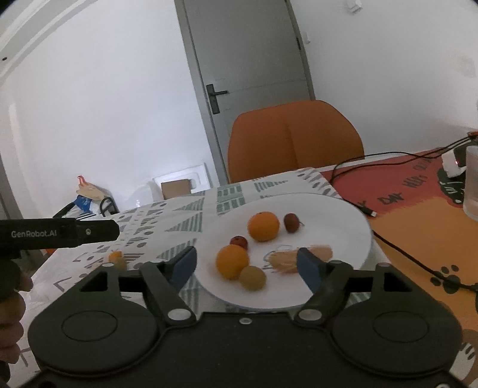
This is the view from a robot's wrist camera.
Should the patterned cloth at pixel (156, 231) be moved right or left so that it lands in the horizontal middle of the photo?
right
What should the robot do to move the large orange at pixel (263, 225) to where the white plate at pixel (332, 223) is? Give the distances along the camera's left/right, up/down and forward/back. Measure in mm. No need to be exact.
right by 89 millimeters, up by 4 millimeters, back by 17 millimeters
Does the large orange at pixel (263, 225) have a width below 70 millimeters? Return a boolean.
true
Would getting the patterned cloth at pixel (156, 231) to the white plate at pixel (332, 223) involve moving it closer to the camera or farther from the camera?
closer
